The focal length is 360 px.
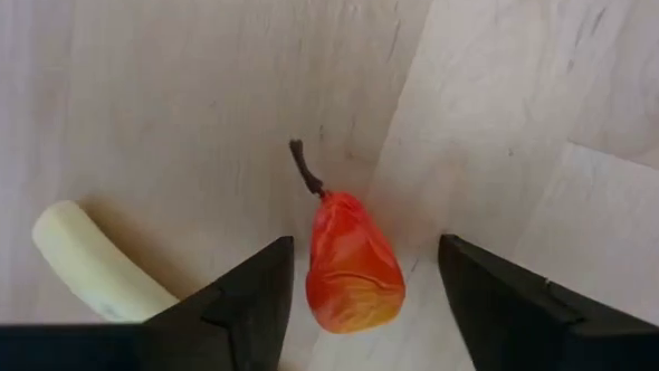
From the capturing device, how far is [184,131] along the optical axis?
104 millimetres

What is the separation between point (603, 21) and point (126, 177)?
13.7cm

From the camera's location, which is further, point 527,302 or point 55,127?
point 55,127

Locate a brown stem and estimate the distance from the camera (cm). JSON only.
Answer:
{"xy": [304, 169], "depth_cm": 10.4}

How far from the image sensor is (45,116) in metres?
0.106

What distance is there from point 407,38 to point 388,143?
0.090 ft

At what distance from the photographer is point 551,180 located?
0.099m

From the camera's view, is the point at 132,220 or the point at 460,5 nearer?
the point at 460,5

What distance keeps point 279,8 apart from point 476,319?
0.298 ft

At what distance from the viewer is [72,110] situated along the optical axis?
0.345ft

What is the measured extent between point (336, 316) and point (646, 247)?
0.301 feet

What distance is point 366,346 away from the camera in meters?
0.118

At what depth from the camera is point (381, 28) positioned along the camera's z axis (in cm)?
9.2

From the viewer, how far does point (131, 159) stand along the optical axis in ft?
0.353

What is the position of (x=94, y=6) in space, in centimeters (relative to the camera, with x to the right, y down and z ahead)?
(-6.3, -4.8, 9.7)

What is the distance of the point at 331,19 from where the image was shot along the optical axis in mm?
93

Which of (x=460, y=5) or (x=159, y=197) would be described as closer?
(x=460, y=5)

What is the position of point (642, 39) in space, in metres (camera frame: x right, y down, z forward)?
(0.078, -0.036, 0.088)
